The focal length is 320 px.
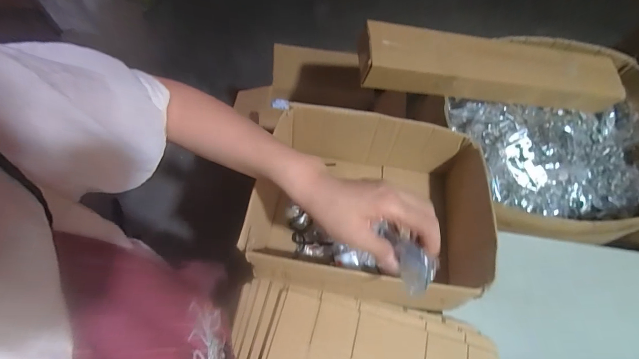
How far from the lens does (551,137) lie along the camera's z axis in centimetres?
61.7

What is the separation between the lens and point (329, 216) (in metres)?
0.319

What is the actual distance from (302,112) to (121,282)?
0.367m

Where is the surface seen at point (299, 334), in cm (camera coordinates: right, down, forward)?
(-2.9, 22.4, 45.7)

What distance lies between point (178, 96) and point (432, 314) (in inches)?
18.51

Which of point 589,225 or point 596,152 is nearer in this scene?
point 589,225

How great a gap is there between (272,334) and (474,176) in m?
0.393

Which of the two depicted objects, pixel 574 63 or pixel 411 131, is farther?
pixel 574 63

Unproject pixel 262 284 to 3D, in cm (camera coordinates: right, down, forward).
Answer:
(-9.0, 16.7, 50.4)

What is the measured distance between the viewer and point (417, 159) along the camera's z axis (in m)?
0.575

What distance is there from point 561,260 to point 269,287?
0.512 m

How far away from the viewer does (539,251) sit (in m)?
0.573

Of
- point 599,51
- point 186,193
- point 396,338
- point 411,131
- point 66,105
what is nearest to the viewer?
point 66,105

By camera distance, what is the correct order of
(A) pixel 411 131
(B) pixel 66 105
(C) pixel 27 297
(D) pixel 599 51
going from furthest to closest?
(D) pixel 599 51
(A) pixel 411 131
(B) pixel 66 105
(C) pixel 27 297

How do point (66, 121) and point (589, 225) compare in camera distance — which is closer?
point (66, 121)

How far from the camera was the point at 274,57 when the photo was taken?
90.0cm

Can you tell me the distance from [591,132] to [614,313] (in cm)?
38.4

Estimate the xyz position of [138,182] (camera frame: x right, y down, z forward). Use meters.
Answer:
(-0.189, 0.003, 0.330)

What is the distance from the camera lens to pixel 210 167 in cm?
145.6

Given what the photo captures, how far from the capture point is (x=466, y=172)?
520mm

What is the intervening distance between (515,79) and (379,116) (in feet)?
0.978

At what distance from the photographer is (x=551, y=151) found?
2.002 ft

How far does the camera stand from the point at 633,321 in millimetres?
523
